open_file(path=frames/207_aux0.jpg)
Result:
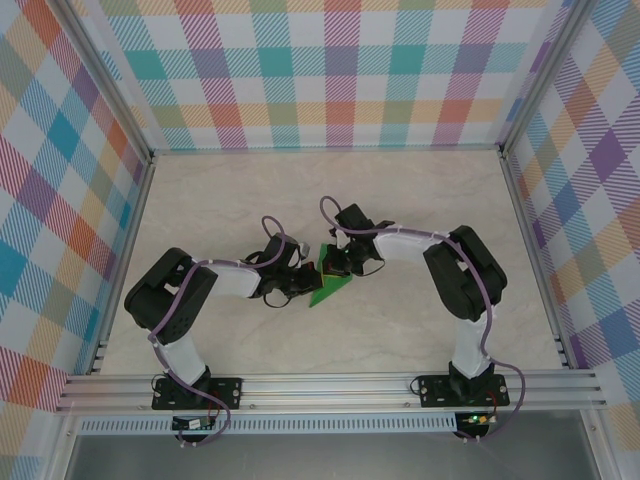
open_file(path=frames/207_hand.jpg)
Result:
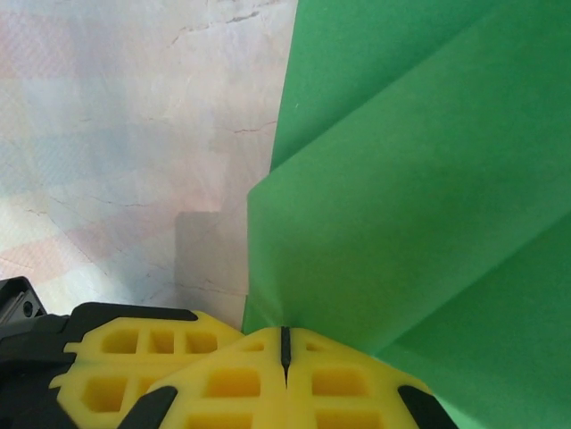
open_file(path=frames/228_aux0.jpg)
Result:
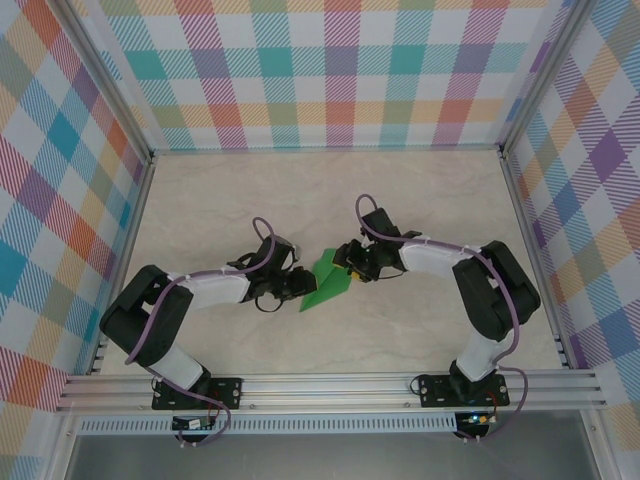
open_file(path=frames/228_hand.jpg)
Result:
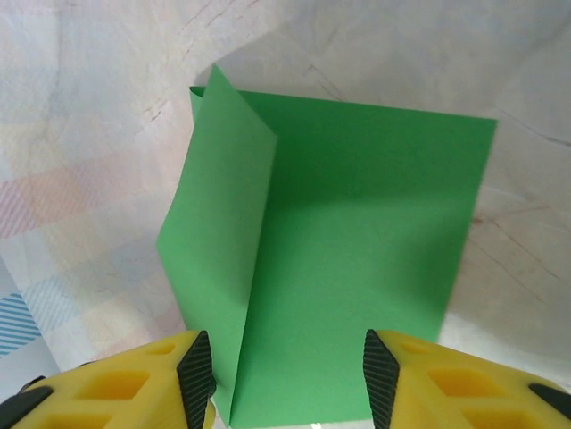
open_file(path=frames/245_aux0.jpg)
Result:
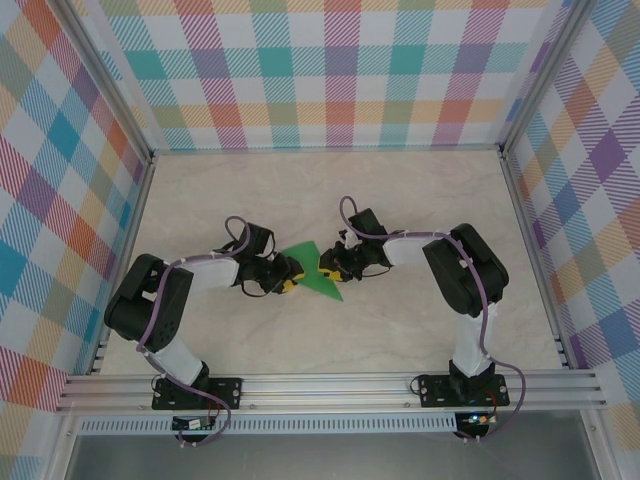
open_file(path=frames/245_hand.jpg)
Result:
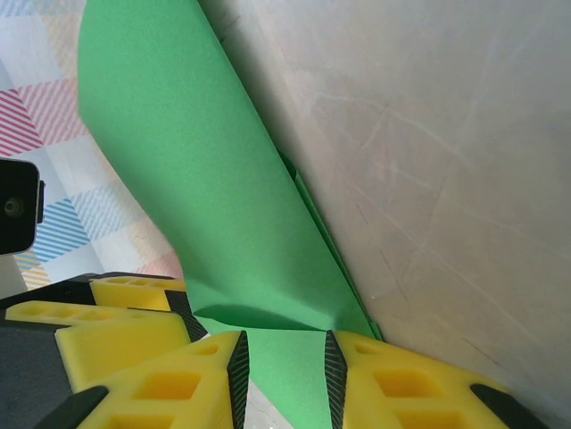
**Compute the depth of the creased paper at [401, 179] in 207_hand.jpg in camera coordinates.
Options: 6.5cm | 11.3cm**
6.5cm

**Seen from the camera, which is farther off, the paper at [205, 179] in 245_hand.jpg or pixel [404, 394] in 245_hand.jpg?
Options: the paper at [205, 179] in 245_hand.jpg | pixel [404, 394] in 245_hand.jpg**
the paper at [205, 179] in 245_hand.jpg

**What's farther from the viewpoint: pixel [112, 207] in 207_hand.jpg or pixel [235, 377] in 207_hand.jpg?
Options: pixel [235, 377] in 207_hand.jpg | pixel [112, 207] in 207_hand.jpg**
pixel [112, 207] in 207_hand.jpg

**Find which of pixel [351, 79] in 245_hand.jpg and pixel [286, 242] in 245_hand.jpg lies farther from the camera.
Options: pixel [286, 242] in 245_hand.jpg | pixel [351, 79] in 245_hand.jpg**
pixel [286, 242] in 245_hand.jpg

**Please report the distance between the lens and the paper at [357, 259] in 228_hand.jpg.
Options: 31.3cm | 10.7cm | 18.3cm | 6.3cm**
10.7cm

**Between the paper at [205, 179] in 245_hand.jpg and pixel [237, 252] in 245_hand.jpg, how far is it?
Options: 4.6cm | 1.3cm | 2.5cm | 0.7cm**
2.5cm

